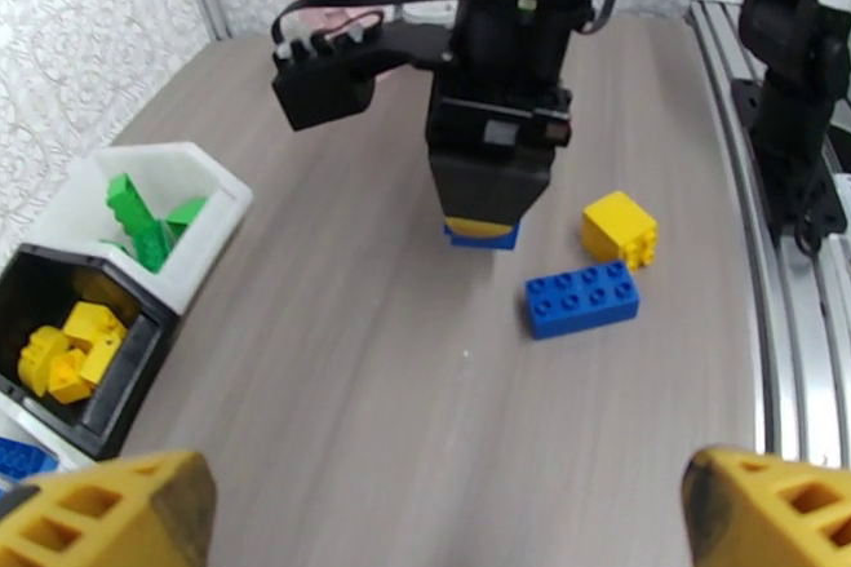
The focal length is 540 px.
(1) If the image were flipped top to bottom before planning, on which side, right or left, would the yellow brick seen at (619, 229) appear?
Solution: right
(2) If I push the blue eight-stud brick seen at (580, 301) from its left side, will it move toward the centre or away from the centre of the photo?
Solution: away from the centre
